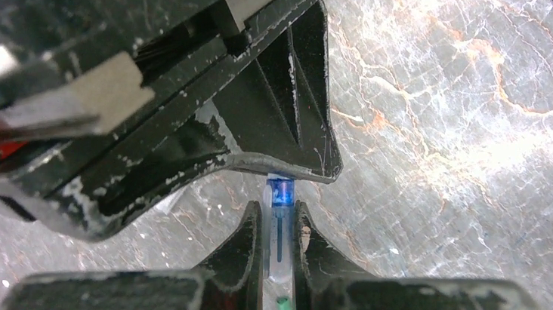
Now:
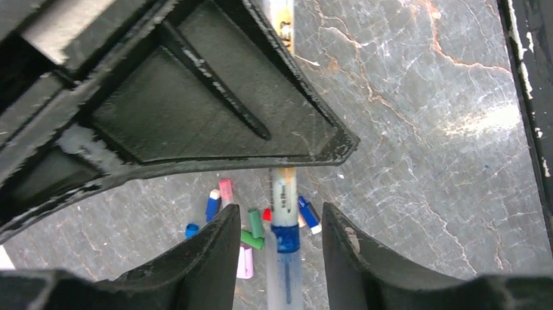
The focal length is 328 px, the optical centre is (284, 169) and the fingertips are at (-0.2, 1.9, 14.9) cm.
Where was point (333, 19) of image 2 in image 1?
[377, 68]
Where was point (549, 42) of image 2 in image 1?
out of view
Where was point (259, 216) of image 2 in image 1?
[290, 307]
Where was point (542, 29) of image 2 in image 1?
out of view
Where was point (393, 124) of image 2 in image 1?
[456, 185]
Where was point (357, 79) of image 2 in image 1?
[409, 135]
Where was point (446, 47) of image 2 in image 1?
[513, 94]
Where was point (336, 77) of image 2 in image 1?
[383, 133]
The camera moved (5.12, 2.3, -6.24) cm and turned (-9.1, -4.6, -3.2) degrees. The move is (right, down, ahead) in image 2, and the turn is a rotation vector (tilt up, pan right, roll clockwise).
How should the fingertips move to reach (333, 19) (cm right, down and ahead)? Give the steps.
Same point in image 1: (377, 68)
Lens distortion: small
With the camera's turn undone = (377, 68) rotated by (9.1, 4.6, 3.2) degrees = (421, 10)
Parallax in x = 421 − 333 = 88 px
Pixels from centre = 421 − 284 = 137 px
Depth = (focal length × move right − pixels from centre × move ahead) ÷ parallax = (328 × 5.12 − 137 × (-6.24)) ÷ 88 = (1679.36 − (-854.88)) ÷ 88 = 2534.24 ÷ 88 = 28.8 cm
Right of the camera = (x − centre x) × depth ÷ focal length = (333 − 284) × 28.8 ÷ 328 = 4.3 cm
Down from the camera = (y − centre y) × depth ÷ focal length = (19 − 169) × 28.8 ÷ 328 = -13.2 cm
Offset = (right, down, depth) − fingertips = (4.3, -13.2, 28.8) − (-0.2, 1.9, 14.9) = (4.5, -15.1, 13.9) cm
If I closed now, would that point be between the fingertips? no
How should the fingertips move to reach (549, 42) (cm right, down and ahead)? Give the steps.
Same point in image 1: out of view, so can't triangulate
Depth by eye ≈ 25.0 cm
Right of the camera ≈ 20.5 cm
Down from the camera ≈ -9.8 cm
Offset = (right, down, depth) − fingertips = (20.5, -9.8, 25.0) − (-0.2, 1.9, 14.9) = (20.7, -11.7, 10.1) cm
If I closed now, would that point be between the fingertips? no
